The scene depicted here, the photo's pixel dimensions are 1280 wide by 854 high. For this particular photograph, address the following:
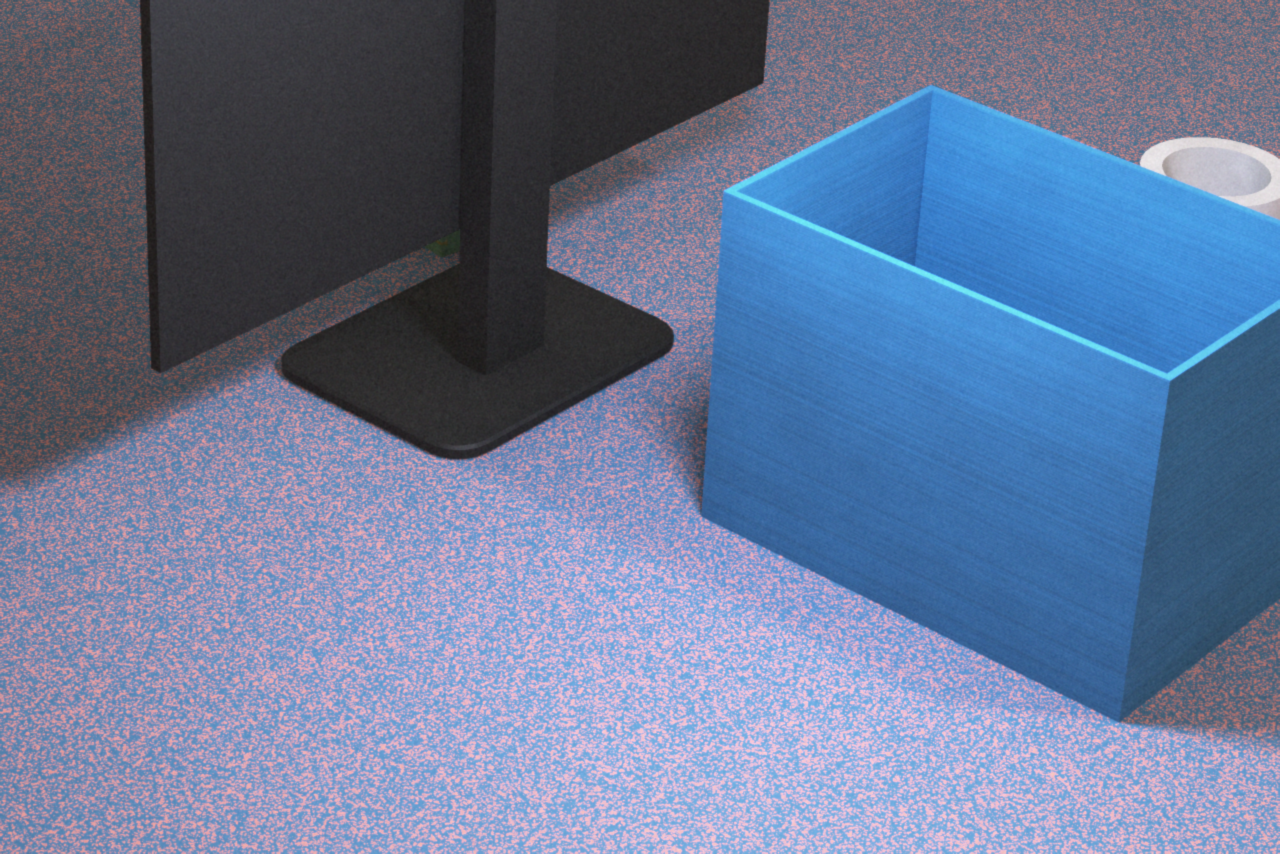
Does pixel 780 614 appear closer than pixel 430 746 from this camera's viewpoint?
No

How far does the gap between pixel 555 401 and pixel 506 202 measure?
13.0cm

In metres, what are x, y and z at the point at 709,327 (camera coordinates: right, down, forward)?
(0.046, -0.066, 2.242)

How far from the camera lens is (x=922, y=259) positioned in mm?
2114

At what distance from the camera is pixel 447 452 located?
81.97 inches

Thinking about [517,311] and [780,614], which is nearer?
[780,614]

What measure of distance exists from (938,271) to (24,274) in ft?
2.011

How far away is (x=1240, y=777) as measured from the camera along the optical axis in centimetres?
184.5

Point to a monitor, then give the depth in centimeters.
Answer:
(400, 163), 205.1 centimeters

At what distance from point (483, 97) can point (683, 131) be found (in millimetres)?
449

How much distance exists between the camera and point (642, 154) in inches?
96.64

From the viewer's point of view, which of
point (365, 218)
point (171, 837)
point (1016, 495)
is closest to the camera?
point (171, 837)

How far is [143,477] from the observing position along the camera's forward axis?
205.1cm

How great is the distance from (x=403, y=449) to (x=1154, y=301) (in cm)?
46.6

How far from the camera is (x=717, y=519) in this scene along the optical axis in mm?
2035

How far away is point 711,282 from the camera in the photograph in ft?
7.530

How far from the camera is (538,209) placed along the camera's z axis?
2.132m

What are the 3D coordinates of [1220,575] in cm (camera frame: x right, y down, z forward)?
(32.7, 8.4, 191.7)
